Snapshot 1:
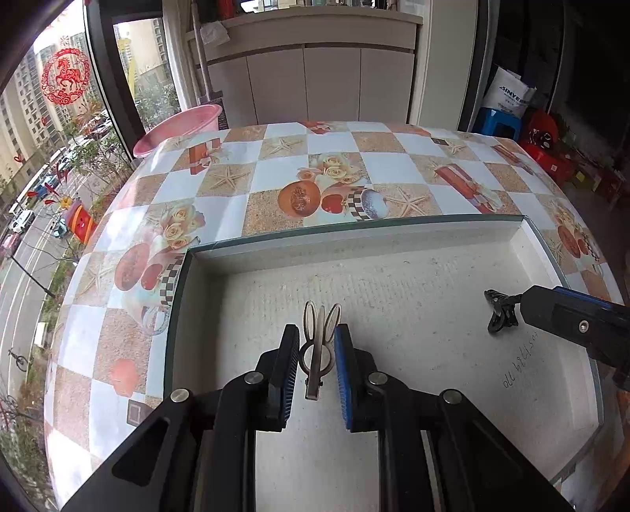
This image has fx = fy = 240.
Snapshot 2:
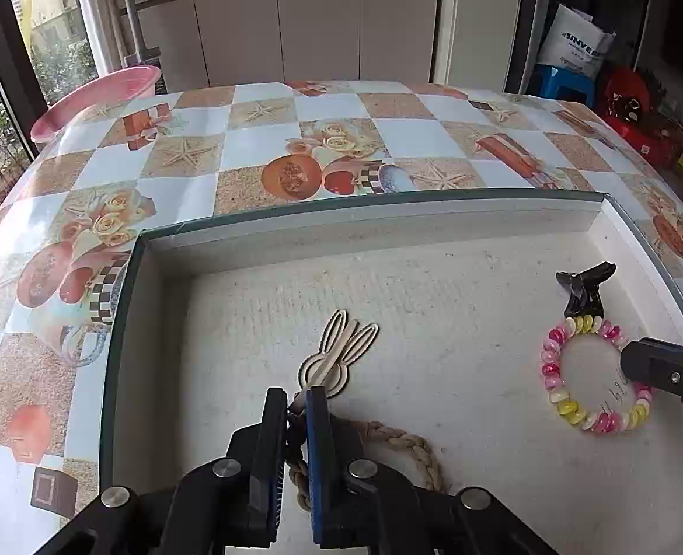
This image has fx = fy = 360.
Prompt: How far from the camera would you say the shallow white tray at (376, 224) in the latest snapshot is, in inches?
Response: Close to 7.0 in.

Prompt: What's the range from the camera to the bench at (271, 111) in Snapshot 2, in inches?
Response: Maybe 12.1 in.

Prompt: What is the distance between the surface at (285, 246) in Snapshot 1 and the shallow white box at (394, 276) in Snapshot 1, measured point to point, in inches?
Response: I get 3.1 in.

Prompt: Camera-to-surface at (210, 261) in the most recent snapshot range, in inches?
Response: Roughly 6.7 in from the viewpoint.

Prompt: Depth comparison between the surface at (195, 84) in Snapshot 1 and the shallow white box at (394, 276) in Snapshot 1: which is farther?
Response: It would be the surface at (195, 84) in Snapshot 1.

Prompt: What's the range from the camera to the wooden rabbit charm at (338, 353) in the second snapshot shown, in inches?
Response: Depth: 5.8 in.

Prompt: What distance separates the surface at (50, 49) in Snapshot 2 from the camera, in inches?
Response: 29.1 in.

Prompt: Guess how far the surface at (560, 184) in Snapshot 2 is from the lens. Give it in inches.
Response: 10.2 in from the camera.

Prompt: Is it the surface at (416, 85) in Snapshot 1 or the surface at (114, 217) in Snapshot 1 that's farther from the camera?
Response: The surface at (416, 85) in Snapshot 1 is the more distant one.

